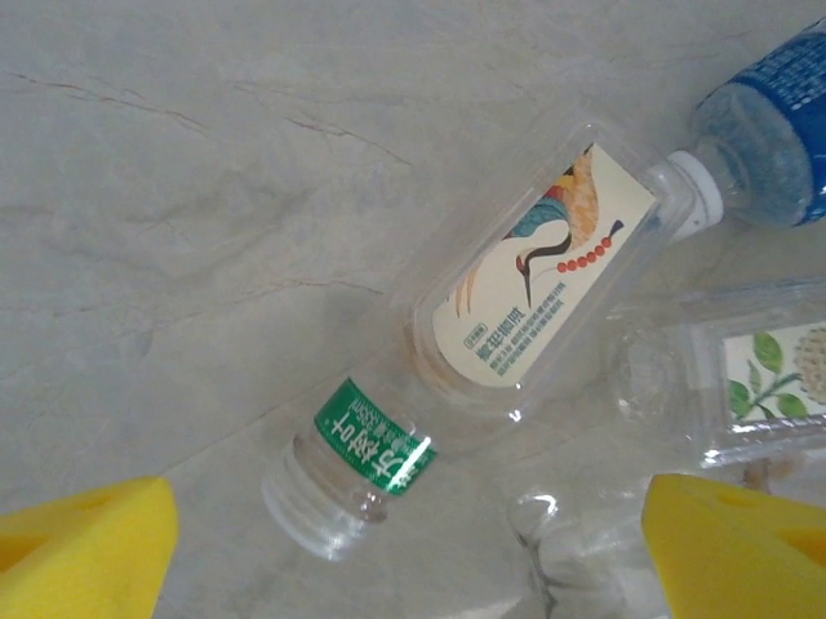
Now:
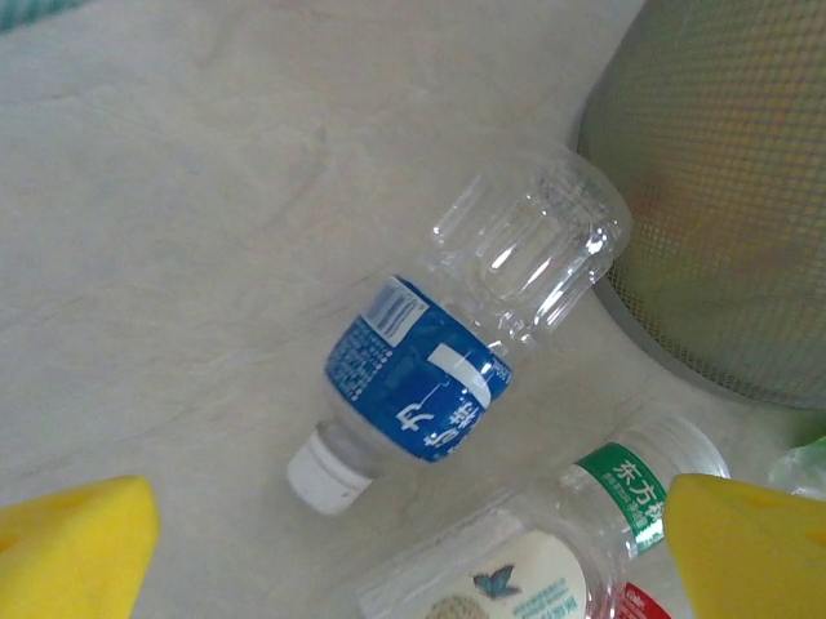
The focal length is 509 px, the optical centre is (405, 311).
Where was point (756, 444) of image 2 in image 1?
out of view
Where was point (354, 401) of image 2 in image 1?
[793, 111]
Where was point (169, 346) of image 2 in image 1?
[528, 23]
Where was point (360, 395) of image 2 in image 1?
[806, 104]
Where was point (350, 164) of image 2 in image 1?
out of view
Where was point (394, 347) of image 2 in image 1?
out of view
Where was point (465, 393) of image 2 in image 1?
out of view
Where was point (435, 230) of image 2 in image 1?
out of view
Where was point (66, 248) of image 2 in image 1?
out of view
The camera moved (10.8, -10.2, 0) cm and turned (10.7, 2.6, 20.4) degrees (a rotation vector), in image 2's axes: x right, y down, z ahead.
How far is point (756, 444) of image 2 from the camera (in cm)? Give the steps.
Match in image 1: out of view, so can't triangulate
Depth ≈ 24.1 cm
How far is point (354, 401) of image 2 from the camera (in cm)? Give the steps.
Match in image 1: (793, 111)
Lens distortion: small
Corrected for the turn = (793, 111) rotated by (-10.7, -2.6, -20.4) degrees = (664, 112)
Disparity in x = 664 - 354 = 310 px
Pixels from centre = 664 - 405 = 259 px
Depth = (focal length · move right - pixels from centre · move ahead) / disparity = (509 · 10.8 - 259 · 0) / 310 = (5497.2 - 0) / 310 = 5497.2 / 310 = 17.7 cm
